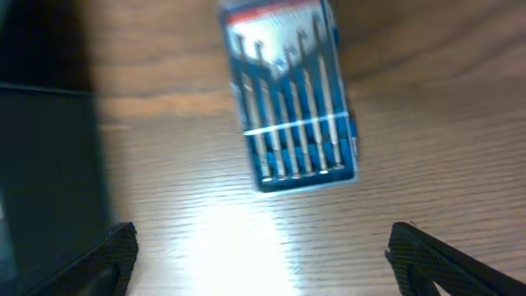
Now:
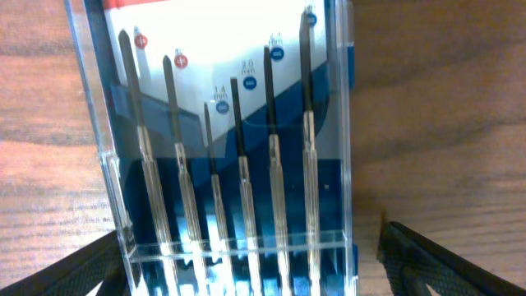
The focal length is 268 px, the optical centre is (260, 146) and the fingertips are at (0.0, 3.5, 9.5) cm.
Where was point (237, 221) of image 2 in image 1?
[293, 113]
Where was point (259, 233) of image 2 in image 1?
[303, 117]
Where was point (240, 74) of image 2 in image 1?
[288, 47]
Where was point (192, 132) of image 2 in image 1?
[269, 77]
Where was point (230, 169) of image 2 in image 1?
[287, 89]
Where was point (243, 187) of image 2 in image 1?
[293, 96]
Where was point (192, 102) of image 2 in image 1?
[268, 61]
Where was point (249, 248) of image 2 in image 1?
[298, 122]
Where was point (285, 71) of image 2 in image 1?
[308, 43]
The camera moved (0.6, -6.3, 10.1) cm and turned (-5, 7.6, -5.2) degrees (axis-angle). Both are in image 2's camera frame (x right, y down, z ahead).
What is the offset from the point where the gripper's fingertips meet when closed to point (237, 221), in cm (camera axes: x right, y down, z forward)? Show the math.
Same point in image 1: (293, 113)
Lens distortion: small
Corrected for the turn = (293, 113) rotated by (5, -7.6, 5.2) degrees = (261, 91)
Disparity in y = 91 - 221 = -130 px
Pixels from centre = 91 - 146 = -55 px
Depth = (focal length * move down - pixels from centre * move ahead) / disparity = (268 * (-6.3) - (-55) * 10.1) / (-130) = (-1688.4 - (-555.5)) / (-130) = -1132.9 / (-130) = 8.7 cm
Right of the camera = (x - centre x) * depth / focal length = (237 - 260) * 8.7 / 268 = -0.7 cm
Down from the camera = (y - centre y) * depth / focal length = (221 - 146) * 8.7 / 268 = 2.4 cm
From the fingertips = (right, down, depth) - fingertips = (-0.7, 2.4, 8.7) - (0.0, 3.5, 9.5) = (-0.7, -1.1, -0.8) cm
Would closing now pinch that exact spot? maybe
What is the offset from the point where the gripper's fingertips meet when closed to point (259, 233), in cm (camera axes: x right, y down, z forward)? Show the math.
Same point in image 1: (303, 117)
Lens distortion: small
Corrected for the turn = (303, 117) rotated by (5, -7.6, 5.2) degrees = (271, 96)
Disparity in y = 96 - 233 = -137 px
Pixels from centre = 96 - 146 = -50 px
Depth = (focal length * move down - pixels from centre * move ahead) / disparity = (268 * (-6.3) - (-50) * 10.1) / (-137) = (-1688.4 - (-505)) / (-137) = -1183.4 / (-137) = 8.6 cm
Right of the camera = (x - centre x) * depth / focal length = (259 - 260) * 8.6 / 268 = 0.0 cm
Down from the camera = (y - centre y) * depth / focal length = (233 - 146) * 8.6 / 268 = 2.8 cm
From the fingertips = (right, down, depth) - fingertips = (0.0, 2.8, 8.6) - (0.0, 3.5, 9.5) = (0.0, -0.7, -0.9) cm
Would closing now pinch that exact spot? yes
